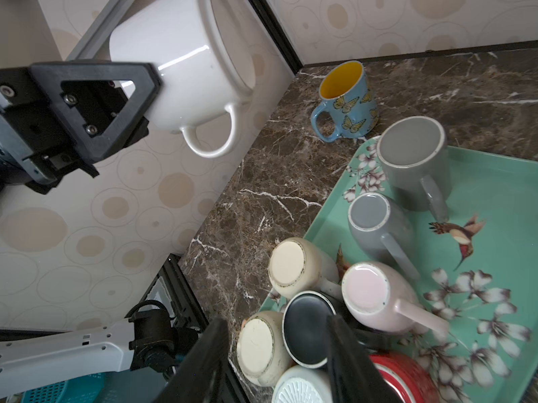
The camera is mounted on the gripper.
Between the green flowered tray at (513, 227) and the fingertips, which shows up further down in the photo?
the fingertips
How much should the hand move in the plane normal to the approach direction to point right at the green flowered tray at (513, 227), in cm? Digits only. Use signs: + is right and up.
[29.3, -6.5]
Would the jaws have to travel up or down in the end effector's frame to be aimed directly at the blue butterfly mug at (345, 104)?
up
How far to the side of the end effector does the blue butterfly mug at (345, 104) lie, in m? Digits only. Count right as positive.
0.123
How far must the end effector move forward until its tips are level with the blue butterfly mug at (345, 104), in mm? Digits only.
379
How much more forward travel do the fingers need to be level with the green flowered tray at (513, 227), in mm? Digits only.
176
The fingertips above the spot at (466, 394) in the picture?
yes
